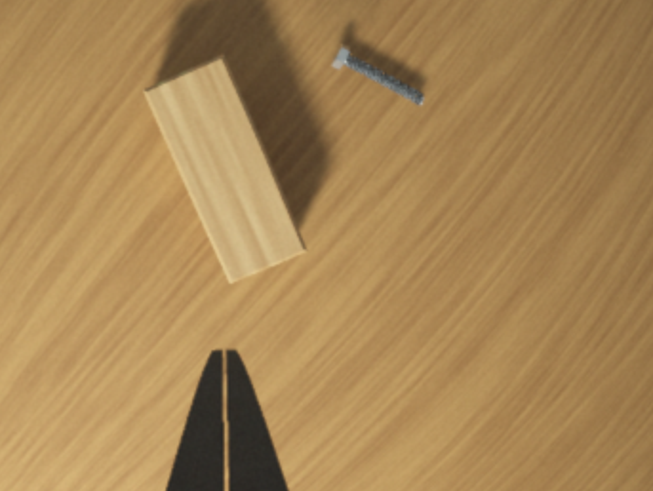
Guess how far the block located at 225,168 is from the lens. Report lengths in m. 0.200 m
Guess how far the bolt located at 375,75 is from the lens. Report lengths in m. 0.223 m
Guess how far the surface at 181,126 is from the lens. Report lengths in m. 0.193 m
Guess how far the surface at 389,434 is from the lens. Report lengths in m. 0.280 m
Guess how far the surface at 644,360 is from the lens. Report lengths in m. 0.308 m
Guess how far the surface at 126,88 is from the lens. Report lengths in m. 0.211 m
